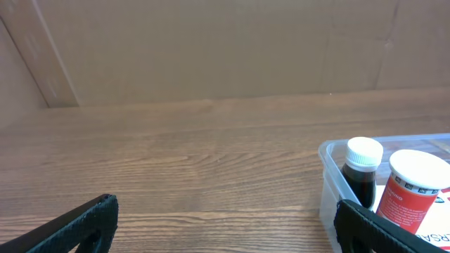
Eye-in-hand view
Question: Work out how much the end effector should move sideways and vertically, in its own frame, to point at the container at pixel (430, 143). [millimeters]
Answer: Right 223 millimeters, then down 52 millimeters

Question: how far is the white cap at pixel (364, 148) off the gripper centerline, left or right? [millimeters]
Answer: Right 127 millimeters

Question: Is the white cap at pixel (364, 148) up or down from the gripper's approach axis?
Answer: Down

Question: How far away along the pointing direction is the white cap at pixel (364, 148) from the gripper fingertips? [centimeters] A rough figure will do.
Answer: About 11 centimeters

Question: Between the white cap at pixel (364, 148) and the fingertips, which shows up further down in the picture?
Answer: The fingertips

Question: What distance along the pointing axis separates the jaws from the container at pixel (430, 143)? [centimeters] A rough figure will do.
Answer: About 14 centimeters

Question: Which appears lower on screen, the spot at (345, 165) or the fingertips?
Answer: The fingertips

